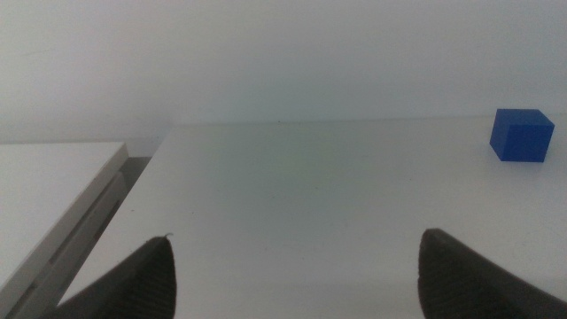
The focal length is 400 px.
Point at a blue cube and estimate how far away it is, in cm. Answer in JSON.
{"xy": [523, 129], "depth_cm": 47.3}
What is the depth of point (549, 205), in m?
0.42
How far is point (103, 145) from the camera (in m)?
0.60
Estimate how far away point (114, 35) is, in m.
0.59
